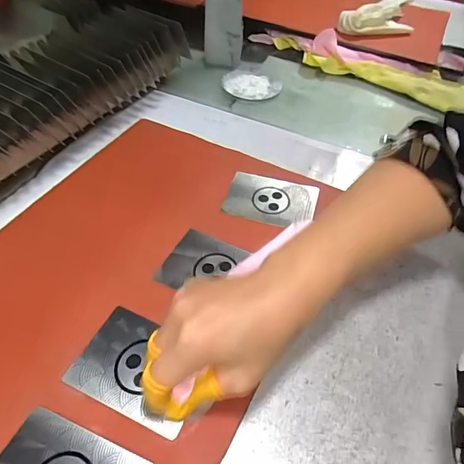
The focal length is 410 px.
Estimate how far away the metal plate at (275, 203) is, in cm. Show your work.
Edge pixels: (226, 193), (315, 212)
True span ≈ 8.9 cm
Apparent span = √((315 − 226)² + (212 − 193)²) = 91 px
Distance = focal length × true span ÷ apparent span = 410 × 8.9 ÷ 91 = 40.1 cm
